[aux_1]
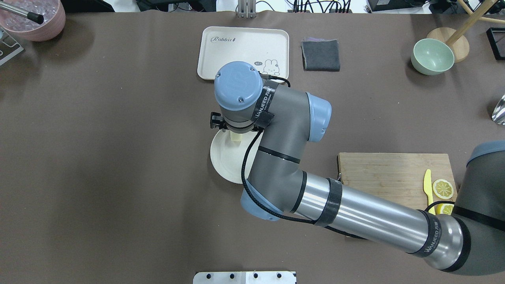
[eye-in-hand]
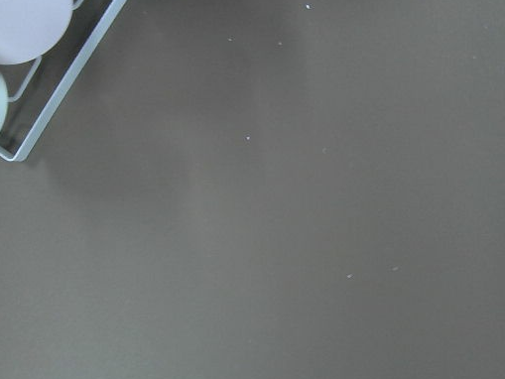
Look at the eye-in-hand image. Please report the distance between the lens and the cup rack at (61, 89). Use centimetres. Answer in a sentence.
The cup rack at (61, 89) sits about 36.6 cm away.
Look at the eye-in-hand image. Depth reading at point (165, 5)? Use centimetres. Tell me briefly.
Maybe 36.2 cm.
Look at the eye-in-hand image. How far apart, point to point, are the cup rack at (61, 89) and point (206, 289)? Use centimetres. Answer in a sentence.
They're about 19.5 cm apart.
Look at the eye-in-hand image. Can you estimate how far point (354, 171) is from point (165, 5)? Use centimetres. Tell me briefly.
About 19.6 cm, straight-line.
